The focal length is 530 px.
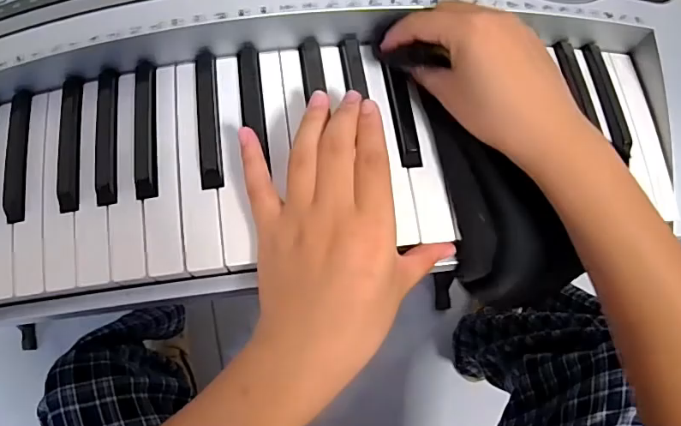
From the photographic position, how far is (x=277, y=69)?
335 millimetres

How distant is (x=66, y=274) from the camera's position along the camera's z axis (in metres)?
0.285

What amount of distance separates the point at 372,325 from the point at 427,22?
0.564 feet

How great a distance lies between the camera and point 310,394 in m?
0.262

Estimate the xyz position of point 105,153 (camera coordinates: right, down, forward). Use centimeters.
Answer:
(-14.5, -4.1, 30.3)

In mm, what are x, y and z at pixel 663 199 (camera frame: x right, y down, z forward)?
(241, -19, 341)

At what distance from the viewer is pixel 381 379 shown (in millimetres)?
899

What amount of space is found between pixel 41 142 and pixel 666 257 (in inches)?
15.15

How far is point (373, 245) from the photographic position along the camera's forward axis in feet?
0.847

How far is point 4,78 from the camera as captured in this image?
30.9 cm

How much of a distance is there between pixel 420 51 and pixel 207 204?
15.4 cm

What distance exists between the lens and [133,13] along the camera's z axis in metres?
0.297

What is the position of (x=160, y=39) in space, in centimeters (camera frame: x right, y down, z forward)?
(-12.2, -12.3, 33.4)

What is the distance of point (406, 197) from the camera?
31.6cm

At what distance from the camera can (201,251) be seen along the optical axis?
29.7 centimetres
